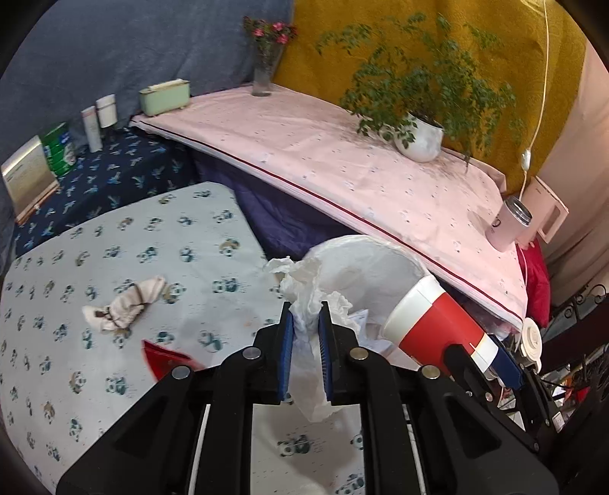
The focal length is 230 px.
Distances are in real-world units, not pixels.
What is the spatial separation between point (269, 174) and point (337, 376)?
450mm

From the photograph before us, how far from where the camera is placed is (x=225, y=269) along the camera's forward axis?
0.331m

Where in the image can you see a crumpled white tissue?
(304, 293)

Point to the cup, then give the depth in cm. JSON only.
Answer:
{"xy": [434, 328], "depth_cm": 13.7}

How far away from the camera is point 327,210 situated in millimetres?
437

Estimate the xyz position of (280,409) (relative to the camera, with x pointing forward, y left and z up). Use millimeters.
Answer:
(216, 28, -181)

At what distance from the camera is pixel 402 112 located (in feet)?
2.016

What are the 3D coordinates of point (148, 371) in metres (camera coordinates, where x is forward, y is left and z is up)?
(0.209, 0.193, -0.153)

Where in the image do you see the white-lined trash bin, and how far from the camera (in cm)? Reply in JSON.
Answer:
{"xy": [361, 263], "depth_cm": 43.8}

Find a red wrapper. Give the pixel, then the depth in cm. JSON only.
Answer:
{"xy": [163, 360], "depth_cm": 15.4}

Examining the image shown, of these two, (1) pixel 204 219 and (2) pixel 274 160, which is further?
(2) pixel 274 160

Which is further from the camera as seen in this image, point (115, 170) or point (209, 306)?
point (115, 170)

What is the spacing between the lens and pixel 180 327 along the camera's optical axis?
258mm

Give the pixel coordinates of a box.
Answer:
(26, 175)

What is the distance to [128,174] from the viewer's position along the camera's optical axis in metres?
0.537

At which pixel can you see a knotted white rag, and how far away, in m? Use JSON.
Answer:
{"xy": [121, 305], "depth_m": 0.222}

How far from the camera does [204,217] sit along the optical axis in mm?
395

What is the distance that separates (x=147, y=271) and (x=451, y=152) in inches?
41.60

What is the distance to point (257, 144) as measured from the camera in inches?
20.00

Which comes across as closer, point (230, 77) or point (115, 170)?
point (115, 170)

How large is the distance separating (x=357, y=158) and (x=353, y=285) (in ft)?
1.069

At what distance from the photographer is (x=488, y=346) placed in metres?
0.117

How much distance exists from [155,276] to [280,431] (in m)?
0.259
